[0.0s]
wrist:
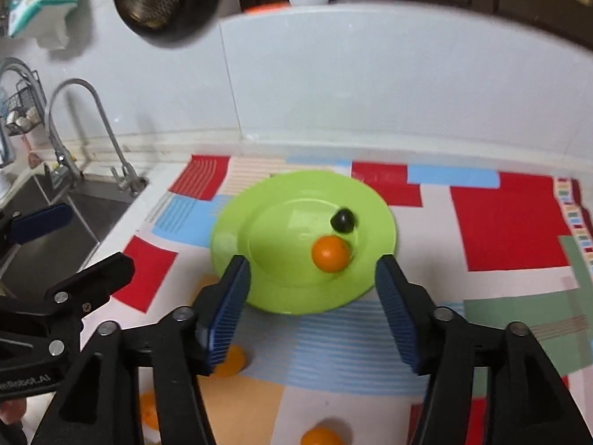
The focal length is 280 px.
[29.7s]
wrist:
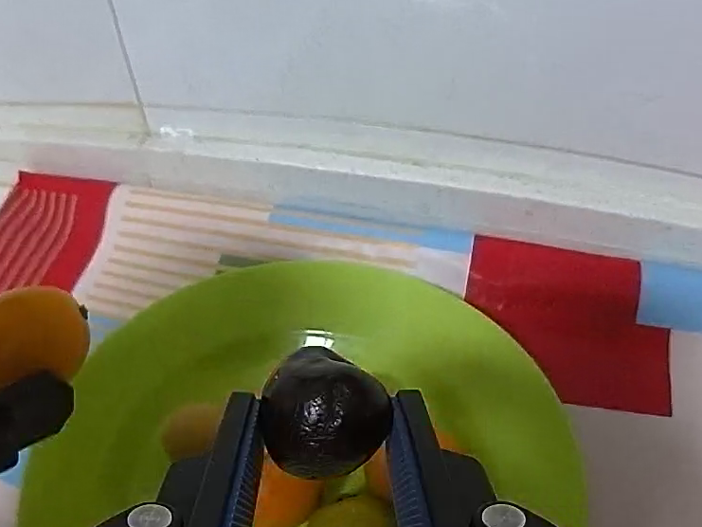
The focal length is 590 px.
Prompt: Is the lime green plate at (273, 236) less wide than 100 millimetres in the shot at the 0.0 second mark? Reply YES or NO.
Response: NO.

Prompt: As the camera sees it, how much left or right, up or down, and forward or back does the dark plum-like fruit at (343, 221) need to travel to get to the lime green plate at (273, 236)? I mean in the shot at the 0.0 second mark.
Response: 83 millimetres to the left / 21 millimetres down / 16 millimetres forward.

